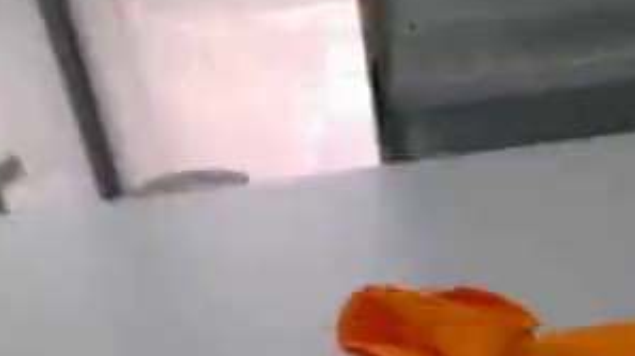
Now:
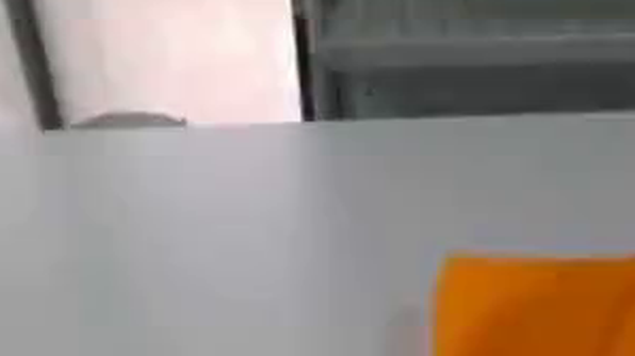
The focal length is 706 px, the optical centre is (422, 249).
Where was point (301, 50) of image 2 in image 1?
[377, 91]
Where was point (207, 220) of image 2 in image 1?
[379, 263]
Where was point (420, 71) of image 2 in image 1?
[472, 103]
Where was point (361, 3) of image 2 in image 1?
[412, 41]
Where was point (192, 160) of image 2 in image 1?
[335, 208]
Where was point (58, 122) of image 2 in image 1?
[118, 187]
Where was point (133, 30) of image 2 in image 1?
[185, 92]
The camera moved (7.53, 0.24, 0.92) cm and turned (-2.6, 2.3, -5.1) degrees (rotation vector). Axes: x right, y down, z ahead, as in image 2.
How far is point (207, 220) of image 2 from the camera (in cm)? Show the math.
Match in image 1: (379, 263)
Lens distortion: small
Without the rotation = (379, 263) rotated by (2.6, -2.3, 5.1) degrees = (351, 226)
Parallax in x = 351 − 207 = 144 px
Pixels from centre = 351 − 422 = -71 px
Depth = (focal length × move right − pixels from centre × move ahead) ÷ parallax = (706 × 7.53 − (-71) × 0.92) ÷ 144 = (5316.18 − (-65.32)) ÷ 144 = 5381.5 ÷ 144 = 37.4 cm
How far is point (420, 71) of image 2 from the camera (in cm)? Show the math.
Match in image 1: (472, 103)
Lens distortion: small
Without the rotation = (472, 103) rotated by (2.6, -2.3, 5.1) degrees = (458, 74)
Parallax in x = 458 − 420 = 38 px
Pixels from centre = 458 − 422 = 36 px
Depth = (focal length × move right − pixels from centre × move ahead) ÷ parallax = (706 × 7.53 − 36 × 0.92) ÷ 38 = (5316.18 − 33.12) ÷ 38 = 5283.06 ÷ 38 = 139.0 cm
